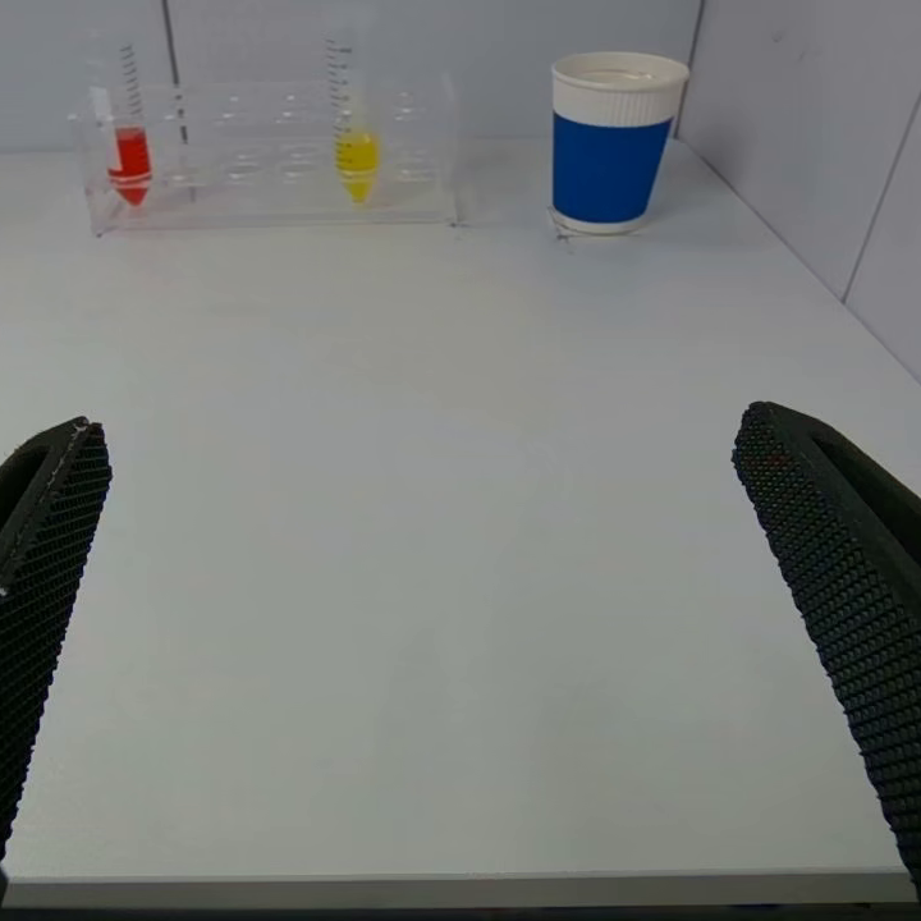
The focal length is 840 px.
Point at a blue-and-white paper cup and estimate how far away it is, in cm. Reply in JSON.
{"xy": [615, 87], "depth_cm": 44.6}
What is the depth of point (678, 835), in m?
0.215
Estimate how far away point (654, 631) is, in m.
0.269
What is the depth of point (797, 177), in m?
0.482
